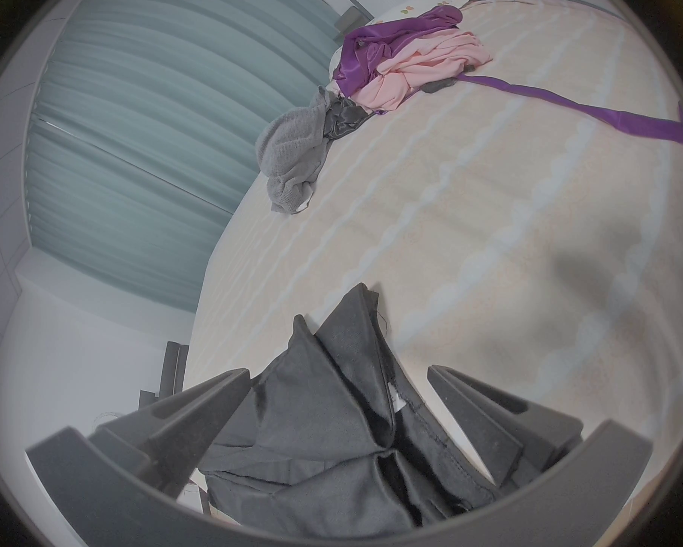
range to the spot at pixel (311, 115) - 32.5 cm.
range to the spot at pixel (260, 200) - 65.3 cm.
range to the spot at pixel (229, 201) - 140.4 cm.
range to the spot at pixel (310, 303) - 22.4 cm.
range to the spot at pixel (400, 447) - 9.6 cm.
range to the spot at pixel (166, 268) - 160.3 cm.
